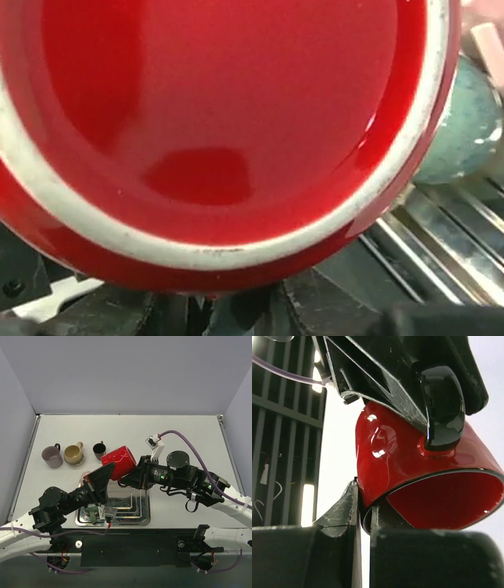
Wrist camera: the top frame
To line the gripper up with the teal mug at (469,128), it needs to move 175 mm right.
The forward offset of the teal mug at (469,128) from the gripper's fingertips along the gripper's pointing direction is 181 mm.
